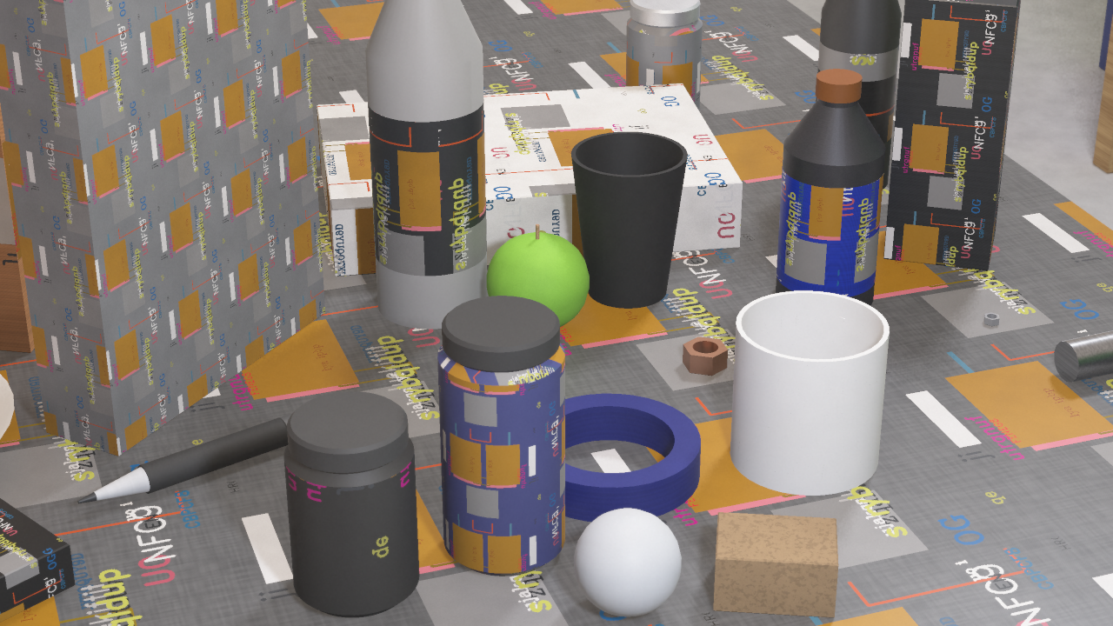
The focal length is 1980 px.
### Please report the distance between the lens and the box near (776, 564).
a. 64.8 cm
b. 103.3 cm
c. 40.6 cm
b

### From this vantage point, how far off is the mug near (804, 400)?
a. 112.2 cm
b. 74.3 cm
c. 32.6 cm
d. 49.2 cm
a

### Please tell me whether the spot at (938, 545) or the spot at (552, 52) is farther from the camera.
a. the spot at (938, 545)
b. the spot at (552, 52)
b

